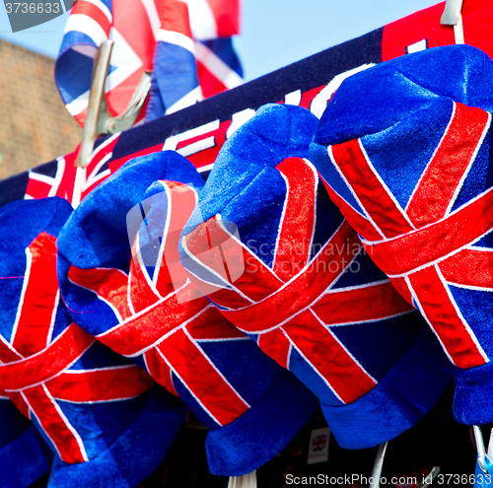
How far is the union jack hat at (308, 282) from where the picture was taken (cm)? Digits only. 77.1
camera to the white label tag distance pls
Report lengths in cm. Digits only. 101.4
how far is the white label tag at (318, 446) from the union jack hat at (308, 282) in real life
Report lengths in cm. Digits only. 31.0
Could you estimate how far the spot at (247, 247) is from the camera (cm)? Digits only. 75.3
what is distance of the spot at (401, 339) to the camera
Report lengths in cm. Digits only. 80.2
Could you tell me how far apart the spot at (401, 339) and the spot at (388, 415) really are (cm)? Digits only. 6.6
What is the distance between the camera and the spot at (379, 53) (cm)? Digits only. 87.2
